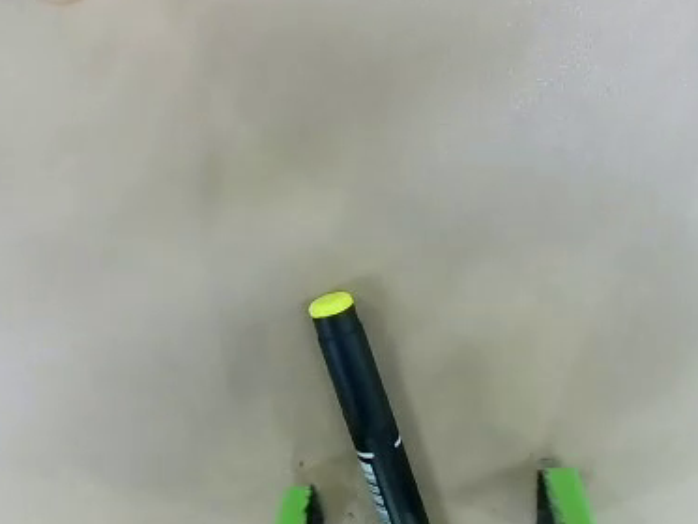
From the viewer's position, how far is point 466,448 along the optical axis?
148 millimetres

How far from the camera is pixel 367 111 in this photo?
0.428 feet

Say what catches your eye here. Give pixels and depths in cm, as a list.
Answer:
- slim cylindrical pen [375, 450]: 14.1 cm

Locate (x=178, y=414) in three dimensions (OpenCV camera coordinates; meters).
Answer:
(-0.040, 0.035, 0.152)

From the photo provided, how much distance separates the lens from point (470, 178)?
13.2cm

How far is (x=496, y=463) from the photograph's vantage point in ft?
0.488

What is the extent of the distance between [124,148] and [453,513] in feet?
0.368

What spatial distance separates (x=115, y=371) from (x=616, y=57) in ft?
0.422

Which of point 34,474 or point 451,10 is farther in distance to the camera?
point 34,474

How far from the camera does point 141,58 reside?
0.131 metres

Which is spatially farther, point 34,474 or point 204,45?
point 34,474

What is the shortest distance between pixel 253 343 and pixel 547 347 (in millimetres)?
64

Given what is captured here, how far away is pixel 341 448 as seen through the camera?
0.492 feet

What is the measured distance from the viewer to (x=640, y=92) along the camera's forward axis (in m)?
0.125

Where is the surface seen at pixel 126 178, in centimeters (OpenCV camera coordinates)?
(-4.7, -1.8, 13.8)

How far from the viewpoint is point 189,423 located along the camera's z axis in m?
0.152

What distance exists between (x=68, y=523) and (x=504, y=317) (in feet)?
0.417
